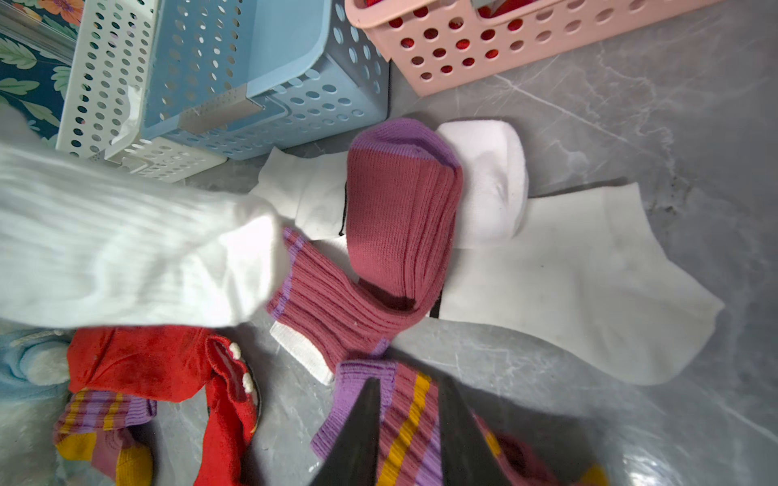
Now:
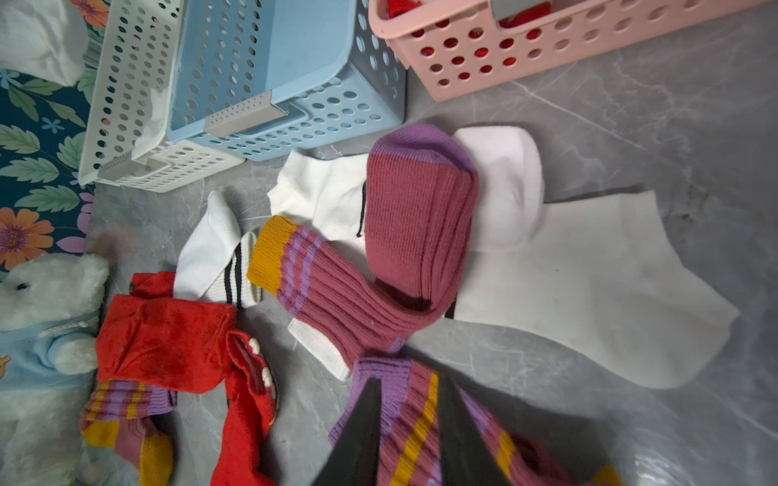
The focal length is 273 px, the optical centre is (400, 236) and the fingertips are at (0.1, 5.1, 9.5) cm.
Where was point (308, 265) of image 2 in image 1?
[290, 266]
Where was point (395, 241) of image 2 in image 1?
[377, 239]
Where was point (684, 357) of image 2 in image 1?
[669, 351]
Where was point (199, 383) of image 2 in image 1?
[178, 391]
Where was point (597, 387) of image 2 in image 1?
[584, 385]
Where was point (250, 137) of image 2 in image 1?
[228, 135]
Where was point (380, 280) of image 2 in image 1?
[363, 279]
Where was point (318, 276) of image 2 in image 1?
[300, 277]
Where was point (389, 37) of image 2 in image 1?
[365, 27]
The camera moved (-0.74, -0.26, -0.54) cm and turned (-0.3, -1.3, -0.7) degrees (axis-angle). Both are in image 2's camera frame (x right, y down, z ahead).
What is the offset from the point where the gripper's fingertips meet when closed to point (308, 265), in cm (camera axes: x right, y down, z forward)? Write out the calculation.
Match in image 1: (290, 266)
Lens distortion: small, but non-square pixels can throw off triangulation
Depth by eye ≈ 23.5 cm
Right of the camera ≈ -7.9 cm
Down from the camera ≈ 2.3 cm
Offset = (right, down, depth) - fingertips = (-7.9, 2.3, 23.5) - (0.1, 5.1, 9.5) = (-8.0, -2.8, 14.0) cm
If I closed now, would that point be between the fingertips? no
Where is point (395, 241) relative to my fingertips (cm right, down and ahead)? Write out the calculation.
Match in image 1: (377, 239)
Lens distortion: small
With the camera's turn undone = (377, 239) rotated by (0.3, 1.3, 0.7) degrees = (383, 237)
Parallax in x = 383 - 395 = -12 px
Pixels from centre = 383 - 400 = -17 px
Depth = (focal length · move right - pixels from centre · move ahead) / parallax = (273 · (-0.74) - (-17) · (-0.54)) / (-12) = (-202.02 - 9.18) / (-12) = -211.2 / (-12) = 17.6 cm
Right of the camera = (x - centre x) · depth / focal length = (395 - 400) · 17.6 / 273 = -0.3 cm
Down from the camera = (y - centre y) · depth / focal length = (241 - 236) · 17.6 / 273 = 0.3 cm
Offset = (right, down, depth) - fingertips = (-0.3, 0.3, 17.6) - (0.1, 5.1, 9.5) = (-0.4, -4.8, 8.1) cm
If I closed now, would that point be between the fingertips? no
